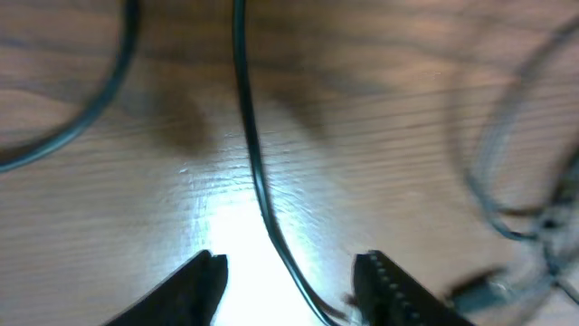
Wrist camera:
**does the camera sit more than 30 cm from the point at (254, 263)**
No

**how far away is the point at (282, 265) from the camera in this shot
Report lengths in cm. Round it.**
Around 15 cm

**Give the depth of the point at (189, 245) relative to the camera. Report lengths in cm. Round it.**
Around 14 cm

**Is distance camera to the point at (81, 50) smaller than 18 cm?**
Yes

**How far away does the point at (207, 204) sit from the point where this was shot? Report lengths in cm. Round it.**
Around 14 cm

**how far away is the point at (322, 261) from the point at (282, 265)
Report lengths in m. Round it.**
Around 0.02 m

